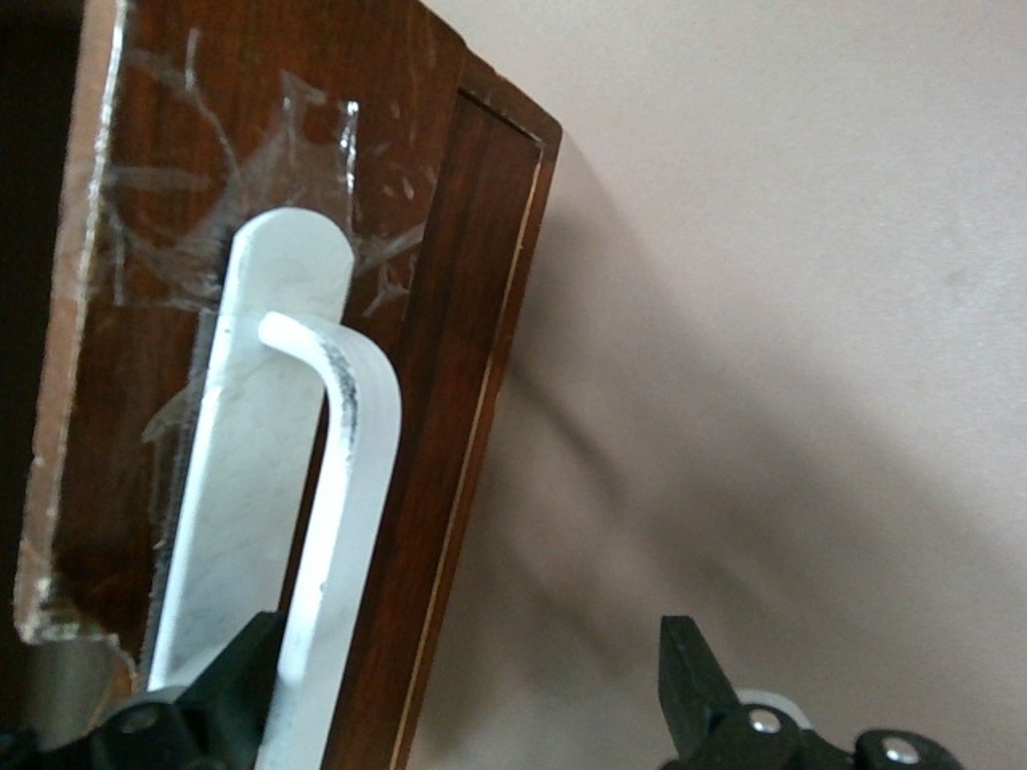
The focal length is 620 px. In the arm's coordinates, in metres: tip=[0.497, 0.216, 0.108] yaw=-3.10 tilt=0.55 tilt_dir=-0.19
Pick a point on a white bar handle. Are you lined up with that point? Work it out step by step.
White bar handle: pixel (321, 530)
Going straight down, the gripper lands at: (630, 502)
Error right in the image ≈ -0.009 m
Error up in the image ≈ 0.026 m (measured in the arm's xy plane; from this camera angle, the point appears below the landing spot)
Image right, in the arm's axes = (cos(yaw), sin(yaw)) = (cos(-3.10), sin(-3.10)) = (-0.999, -0.042)
Image up, in the arm's axes = (-sin(yaw), cos(yaw)) = (0.042, -0.999)
Move = error right * image right + error up * image up = -0.009 * (-0.999, -0.042) + 0.026 * (0.042, -0.999) = (0.010, -0.026) m
Target = tip + move = (0.497, 0.216) + (0.010, -0.026) = (0.507, 0.190) m
Length of the move = sqrt(0.010^2 + (-0.026)^2) = 0.028 m
Lined up (within 0.02 m)? 0.028 >= 0.02, so no
